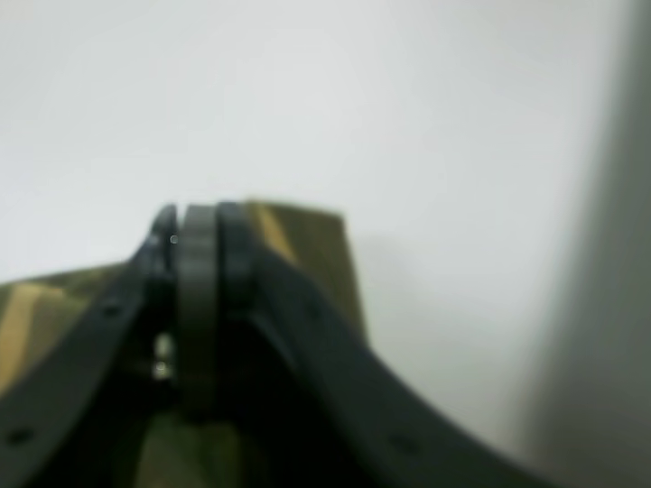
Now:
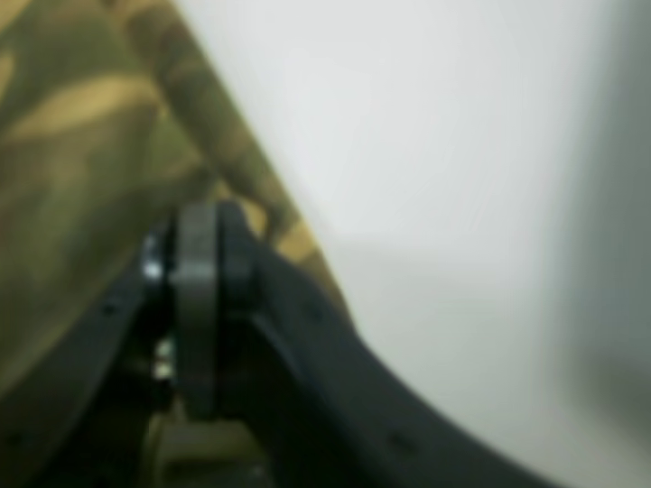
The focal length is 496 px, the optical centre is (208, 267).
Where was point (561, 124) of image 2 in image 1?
[501, 380]
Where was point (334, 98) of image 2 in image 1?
hidden
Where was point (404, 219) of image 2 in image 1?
hidden
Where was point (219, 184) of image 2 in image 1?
hidden
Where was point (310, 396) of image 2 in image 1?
on the gripper
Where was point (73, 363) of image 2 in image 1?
on the gripper
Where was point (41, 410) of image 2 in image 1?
on the gripper
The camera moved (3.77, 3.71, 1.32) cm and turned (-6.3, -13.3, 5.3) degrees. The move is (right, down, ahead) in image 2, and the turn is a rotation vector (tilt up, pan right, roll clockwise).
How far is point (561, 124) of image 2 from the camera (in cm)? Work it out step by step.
Match in image 1: (501, 380)
Lens distortion: small
With the camera's turn undone = (501, 380) rotated by (6.3, 13.3, -5.3) degrees = (686, 302)
Parallax in y = 302 − 124 = 178 px
Pixels from centre = 302 − 267 = 35 px
Depth = (focal length × move down − pixels from centre × move ahead) ÷ parallax = (496 × 3.71 − 35 × 1.32) ÷ 178 = (1840.16 − 46.2) ÷ 178 = 1793.96 ÷ 178 = 10.1 cm
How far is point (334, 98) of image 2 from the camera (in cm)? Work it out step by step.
Match in image 1: hidden, so can't triangulate
Depth by eye ≈ 12.3 cm
